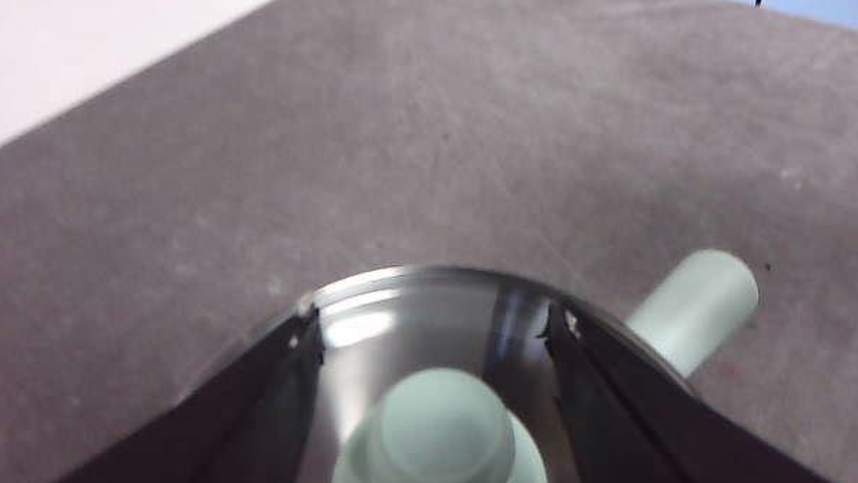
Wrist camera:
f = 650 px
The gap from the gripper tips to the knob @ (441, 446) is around 3.0 centimetres.
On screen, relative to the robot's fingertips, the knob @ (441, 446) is lower.
